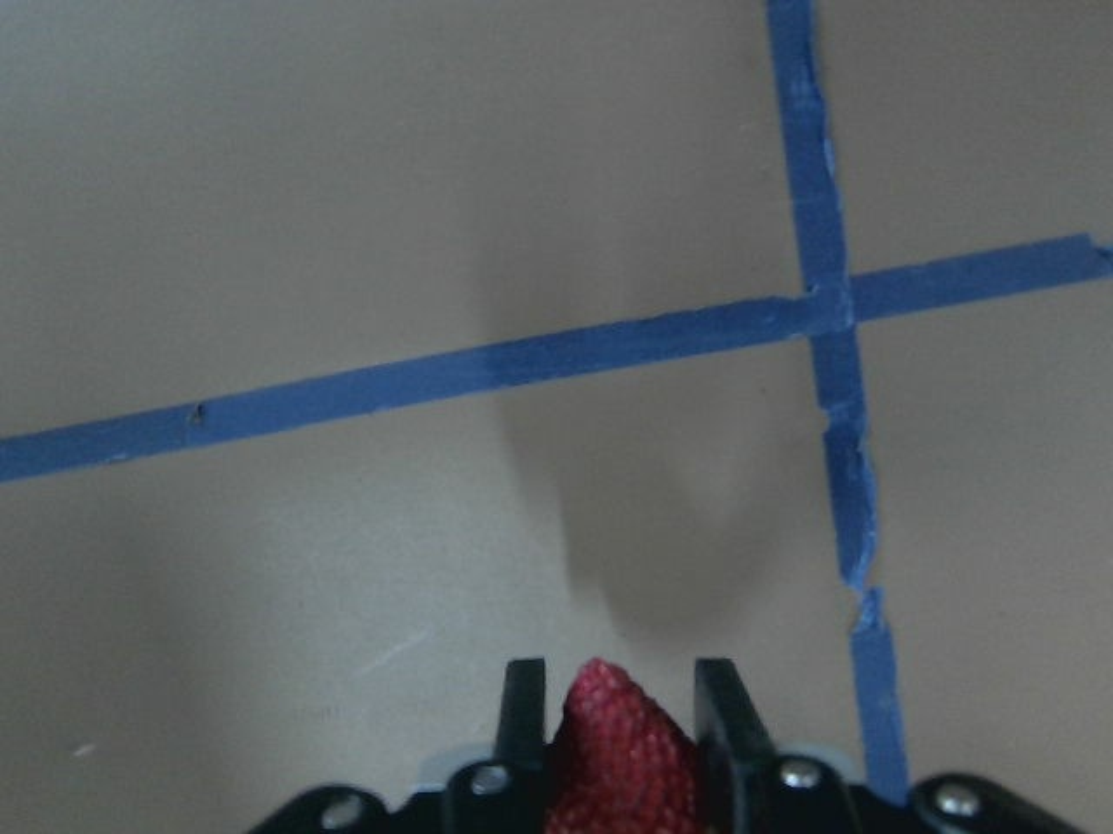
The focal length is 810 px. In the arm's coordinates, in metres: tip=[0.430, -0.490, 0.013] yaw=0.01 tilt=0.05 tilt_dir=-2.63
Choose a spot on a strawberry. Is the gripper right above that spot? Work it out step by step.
Strawberry: pixel (619, 756)
Where the gripper would land: (620, 710)
Offset right in the image ≈ 0.000 m
Offset up in the image ≈ 0.004 m
Image right, in the arm's axes = (cos(yaw), sin(yaw)) = (cos(0.01), sin(0.01)) = (1.000, 0.010)
Image up, in the arm's axes = (-sin(yaw), cos(yaw)) = (-0.010, 1.000)
Move = offset right × image right + offset up × image up = 0.000 × (1.000, 0.010) + 0.004 × (-0.010, 1.000) = (0.000, 0.004) m
Goal = tip + move = (0.430, -0.490) + (0.000, 0.004) = (0.430, -0.486) m
Length of the move = √(0.000² + 0.004²) = 0.004 m
Lined up (within 0.02 m)? 0.004 < 0.02, so yes
